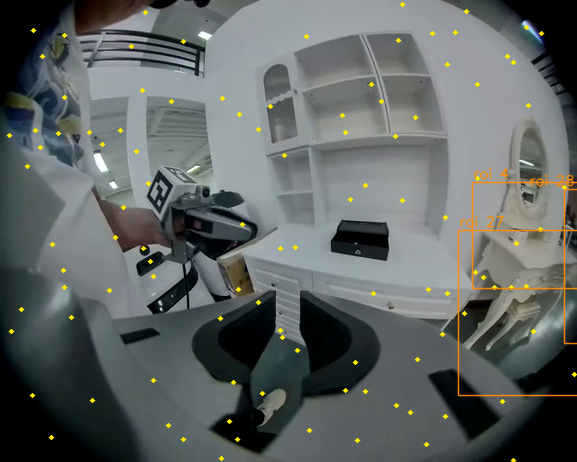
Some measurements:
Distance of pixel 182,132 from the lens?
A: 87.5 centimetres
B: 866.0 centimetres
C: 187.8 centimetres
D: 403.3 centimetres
C
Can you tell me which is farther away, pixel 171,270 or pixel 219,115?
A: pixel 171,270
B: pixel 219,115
B
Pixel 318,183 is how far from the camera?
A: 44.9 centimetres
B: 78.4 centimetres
B
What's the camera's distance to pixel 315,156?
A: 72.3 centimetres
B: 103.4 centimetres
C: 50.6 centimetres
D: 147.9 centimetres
A
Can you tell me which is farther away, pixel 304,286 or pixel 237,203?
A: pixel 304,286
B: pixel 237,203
B
